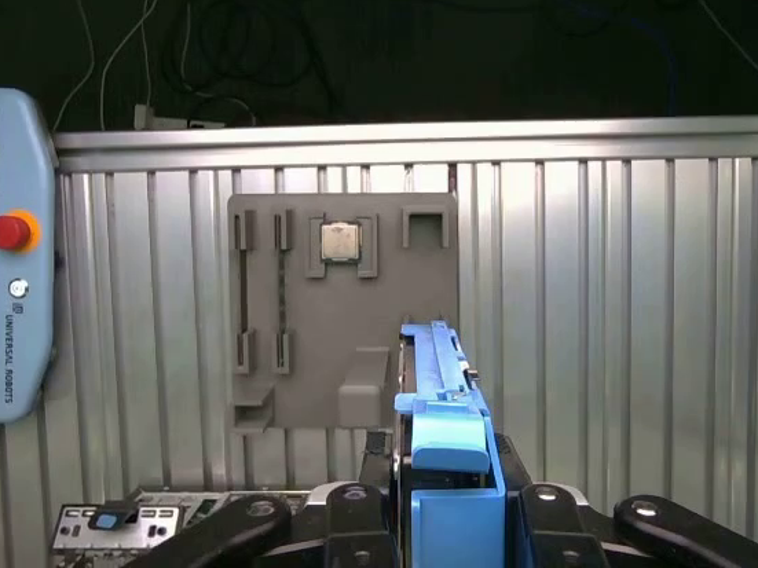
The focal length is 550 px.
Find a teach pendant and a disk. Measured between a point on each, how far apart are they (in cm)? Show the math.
Teach pendant: pixel (2, 279), depth ≈ 47.4 cm
Disk: pixel (439, 389), depth ≈ 15.0 cm
Offset in the image plane ≈ 36.8 cm
Depth offset = 47.4 - 15.0 = 32.4 cm
Straight-line distance = √(offset in the image plane² + depth offset²) = √(36.8² + 32.4²) = 49.0 cm
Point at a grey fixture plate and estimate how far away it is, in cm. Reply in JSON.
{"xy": [340, 319], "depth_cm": 49.7}
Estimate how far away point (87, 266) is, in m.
0.509
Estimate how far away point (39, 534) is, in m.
0.524
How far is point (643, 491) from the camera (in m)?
0.514
